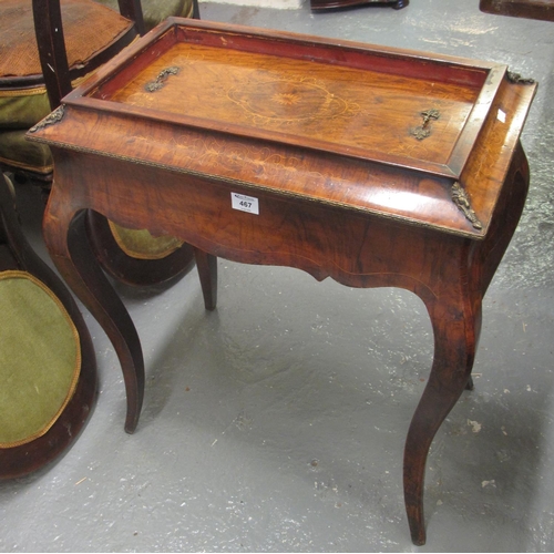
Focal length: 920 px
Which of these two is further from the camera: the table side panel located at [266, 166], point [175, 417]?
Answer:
point [175, 417]
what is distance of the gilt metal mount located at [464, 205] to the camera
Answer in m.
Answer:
1.13
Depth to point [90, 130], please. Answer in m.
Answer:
1.30
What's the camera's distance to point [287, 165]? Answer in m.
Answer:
1.21
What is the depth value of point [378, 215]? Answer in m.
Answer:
1.15
